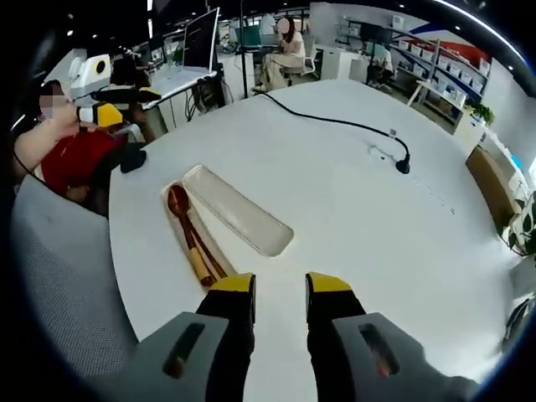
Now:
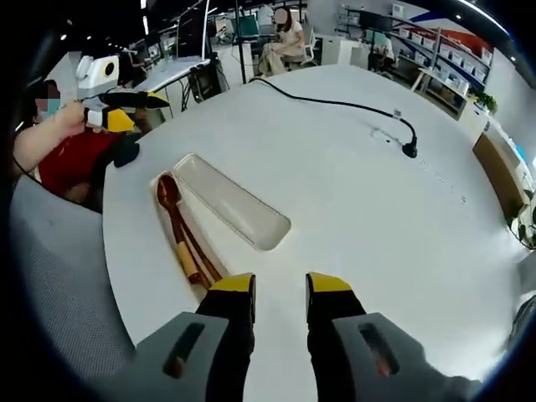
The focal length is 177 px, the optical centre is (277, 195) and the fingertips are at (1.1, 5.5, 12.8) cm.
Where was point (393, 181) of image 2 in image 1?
[386, 196]
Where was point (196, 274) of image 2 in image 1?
[207, 277]
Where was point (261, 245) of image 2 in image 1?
[267, 252]
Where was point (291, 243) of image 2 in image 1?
[294, 250]
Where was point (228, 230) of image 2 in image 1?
[236, 238]
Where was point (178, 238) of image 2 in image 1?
[190, 244]
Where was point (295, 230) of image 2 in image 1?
[297, 239]
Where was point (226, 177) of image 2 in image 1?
[233, 189]
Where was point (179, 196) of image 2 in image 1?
[190, 205]
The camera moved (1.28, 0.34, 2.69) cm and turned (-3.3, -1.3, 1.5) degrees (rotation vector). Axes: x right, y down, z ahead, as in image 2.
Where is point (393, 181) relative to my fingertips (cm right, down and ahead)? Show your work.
Match in image 1: (386, 196)
Lens distortion: too large to triangulate
Depth by eye ≈ 25.0 cm
Right of the camera ≈ 19.4 cm
Down from the camera ≈ -2.4 cm
Offset = (right, down, depth) - fingertips = (19.4, -2.4, 25.0) - (1.1, 5.5, 12.8) = (18.3, -7.9, 12.2) cm
If I closed now, would that point be between the fingertips? no
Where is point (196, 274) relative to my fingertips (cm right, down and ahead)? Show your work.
Match in image 1: (207, 277)
Lens distortion: too large to triangulate
Depth by eye ≈ 17.2 cm
Right of the camera ≈ -9.2 cm
Down from the camera ≈ 9.0 cm
Offset = (right, down, depth) - fingertips = (-9.2, 9.0, 17.2) - (1.1, 5.5, 12.8) = (-10.3, 3.5, 4.4) cm
If I closed now, would that point be between the fingertips? no
